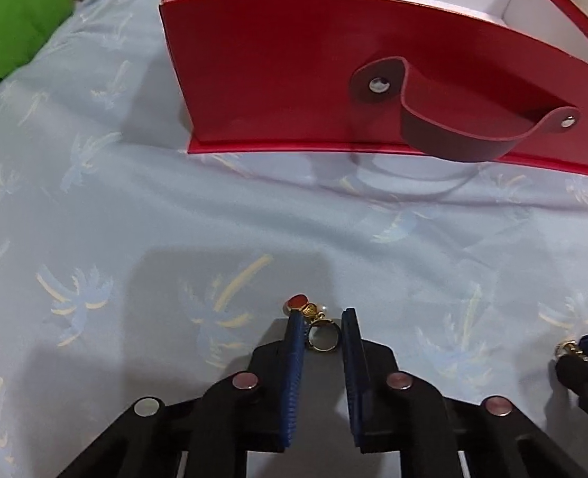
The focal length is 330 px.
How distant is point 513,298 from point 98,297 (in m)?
0.201

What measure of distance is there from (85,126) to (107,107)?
0.023m

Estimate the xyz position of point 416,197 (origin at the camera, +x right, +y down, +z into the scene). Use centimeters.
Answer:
(6.4, -2.2, 16.2)

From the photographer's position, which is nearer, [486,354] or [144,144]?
[486,354]

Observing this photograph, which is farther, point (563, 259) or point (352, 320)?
point (563, 259)

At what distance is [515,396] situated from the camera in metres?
0.111

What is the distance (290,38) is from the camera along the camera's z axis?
116 mm

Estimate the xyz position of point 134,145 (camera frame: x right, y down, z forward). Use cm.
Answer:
(-9.9, -5.6, 17.7)

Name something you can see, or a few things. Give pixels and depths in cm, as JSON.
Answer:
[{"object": "pale blue sheet", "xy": [83, 219], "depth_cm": 15.2}, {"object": "red stone", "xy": [297, 302], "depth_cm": 13.0}, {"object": "red box", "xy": [374, 101], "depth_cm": 14.7}, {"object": "bed sheet", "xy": [109, 219], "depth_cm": 15.2}]

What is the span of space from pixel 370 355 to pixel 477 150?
101mm

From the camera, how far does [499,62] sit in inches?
4.50

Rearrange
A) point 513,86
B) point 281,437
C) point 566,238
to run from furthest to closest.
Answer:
point 566,238 → point 513,86 → point 281,437

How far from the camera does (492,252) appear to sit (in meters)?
0.146

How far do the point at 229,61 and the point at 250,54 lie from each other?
10mm

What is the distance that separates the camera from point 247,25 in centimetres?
10.9

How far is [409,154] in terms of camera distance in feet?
0.580

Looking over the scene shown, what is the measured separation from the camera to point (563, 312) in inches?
5.09

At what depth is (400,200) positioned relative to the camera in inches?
6.31
